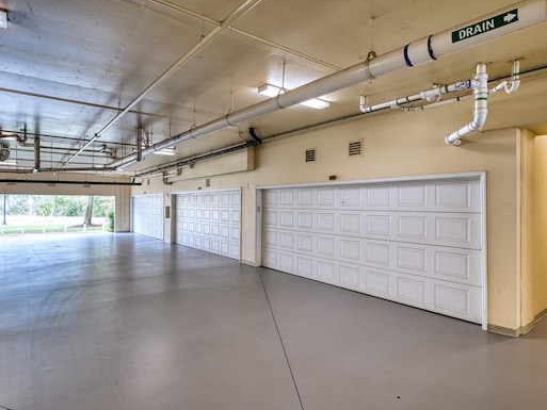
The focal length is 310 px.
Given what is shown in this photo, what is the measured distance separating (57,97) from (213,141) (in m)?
3.78

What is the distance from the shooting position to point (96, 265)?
7.59 m

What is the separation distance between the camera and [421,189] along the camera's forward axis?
15.2ft

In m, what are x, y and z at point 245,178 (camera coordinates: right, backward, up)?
(-0.72, -7.98, 0.69)

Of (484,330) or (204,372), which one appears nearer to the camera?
(204,372)

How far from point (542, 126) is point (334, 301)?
352 centimetres

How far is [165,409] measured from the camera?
2.27 m

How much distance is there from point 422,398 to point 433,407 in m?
0.11

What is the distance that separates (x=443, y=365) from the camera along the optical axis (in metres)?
2.95

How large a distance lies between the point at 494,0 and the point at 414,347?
327 cm

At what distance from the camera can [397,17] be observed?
103 inches

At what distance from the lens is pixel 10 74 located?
12.5 ft

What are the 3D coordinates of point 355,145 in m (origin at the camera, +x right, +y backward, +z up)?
(1.43, -5.37, 1.04)

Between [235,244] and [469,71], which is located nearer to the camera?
[469,71]

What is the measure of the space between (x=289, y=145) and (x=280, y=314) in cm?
374

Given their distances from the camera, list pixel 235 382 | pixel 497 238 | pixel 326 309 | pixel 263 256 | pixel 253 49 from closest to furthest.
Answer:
pixel 235 382, pixel 253 49, pixel 497 238, pixel 326 309, pixel 263 256

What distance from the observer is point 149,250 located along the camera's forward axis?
10159 millimetres

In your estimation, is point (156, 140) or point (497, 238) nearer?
point (497, 238)

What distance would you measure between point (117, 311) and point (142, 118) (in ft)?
11.5

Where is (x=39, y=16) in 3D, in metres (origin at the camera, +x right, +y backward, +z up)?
(-2.00, -2.63, 1.62)

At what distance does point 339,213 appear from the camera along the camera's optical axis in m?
5.82

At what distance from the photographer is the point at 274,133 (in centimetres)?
692

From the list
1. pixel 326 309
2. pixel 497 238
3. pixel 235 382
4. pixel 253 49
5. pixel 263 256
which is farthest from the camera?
pixel 263 256
